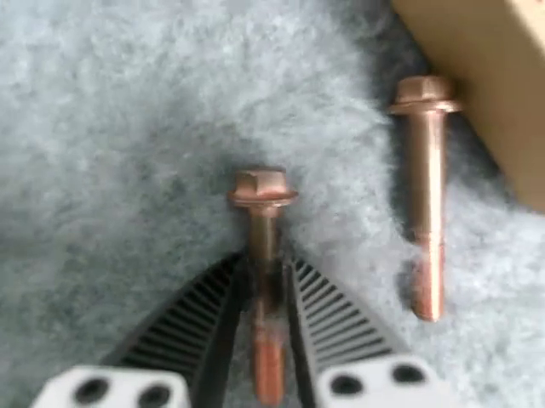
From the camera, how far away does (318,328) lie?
0.089m

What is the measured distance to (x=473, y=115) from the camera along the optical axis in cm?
12.6

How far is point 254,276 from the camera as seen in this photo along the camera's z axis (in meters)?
0.120

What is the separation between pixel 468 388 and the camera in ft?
0.455

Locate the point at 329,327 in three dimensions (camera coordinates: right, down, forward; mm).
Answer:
(14, 29, 90)

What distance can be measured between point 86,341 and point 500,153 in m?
0.152

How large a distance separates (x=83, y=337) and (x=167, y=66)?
95 mm

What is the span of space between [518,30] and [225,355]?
109 millimetres

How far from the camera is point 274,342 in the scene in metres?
0.119

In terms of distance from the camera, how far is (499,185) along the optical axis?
0.131 metres

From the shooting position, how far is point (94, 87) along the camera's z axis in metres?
0.123

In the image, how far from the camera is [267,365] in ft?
0.407

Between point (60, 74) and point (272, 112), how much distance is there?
68 mm

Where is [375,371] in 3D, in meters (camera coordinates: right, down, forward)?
(0.020, 0.032, 0.073)

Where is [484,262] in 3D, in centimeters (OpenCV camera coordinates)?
(7.4, 2.0, 13.4)

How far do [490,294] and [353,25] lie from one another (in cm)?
10.3

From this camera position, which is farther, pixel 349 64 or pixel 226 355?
pixel 349 64

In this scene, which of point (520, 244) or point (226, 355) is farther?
point (520, 244)

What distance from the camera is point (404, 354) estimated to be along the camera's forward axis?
7.9cm

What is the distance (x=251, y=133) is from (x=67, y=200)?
64 millimetres

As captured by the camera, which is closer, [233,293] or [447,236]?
[233,293]
